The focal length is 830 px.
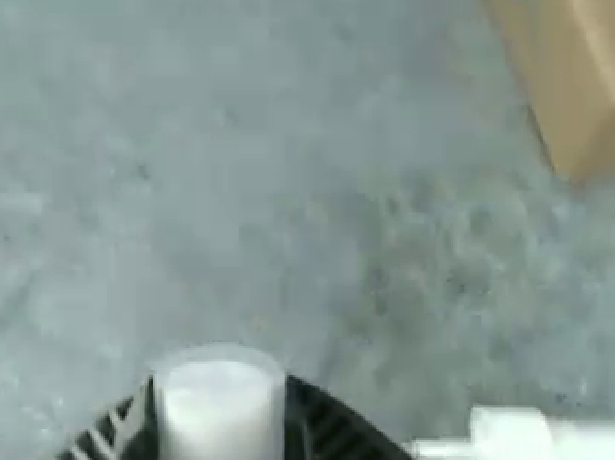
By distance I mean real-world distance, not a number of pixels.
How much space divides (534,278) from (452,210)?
30 millimetres

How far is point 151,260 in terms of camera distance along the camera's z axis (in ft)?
0.79

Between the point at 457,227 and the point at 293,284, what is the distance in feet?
0.16

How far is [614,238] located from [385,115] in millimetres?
74

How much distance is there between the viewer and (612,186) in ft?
0.80

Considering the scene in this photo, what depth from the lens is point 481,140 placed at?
9.83 inches

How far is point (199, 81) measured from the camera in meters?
0.26

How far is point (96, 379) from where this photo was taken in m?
0.23

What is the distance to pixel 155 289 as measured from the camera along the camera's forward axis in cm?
23.9

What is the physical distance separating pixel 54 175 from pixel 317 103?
8.2cm

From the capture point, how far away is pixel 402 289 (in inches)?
9.36

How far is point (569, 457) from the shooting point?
0.689 feet

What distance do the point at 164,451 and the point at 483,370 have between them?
0.13 m

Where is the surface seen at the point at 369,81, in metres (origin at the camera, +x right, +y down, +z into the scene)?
(0.018, -0.044, 0.256)

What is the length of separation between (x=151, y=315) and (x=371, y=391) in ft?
0.22

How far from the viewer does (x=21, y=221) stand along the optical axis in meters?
0.25

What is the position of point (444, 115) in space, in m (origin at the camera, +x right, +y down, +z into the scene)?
(0.040, -0.033, 0.252)

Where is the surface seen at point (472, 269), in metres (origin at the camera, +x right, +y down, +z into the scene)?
(0.047, 0.011, 0.239)
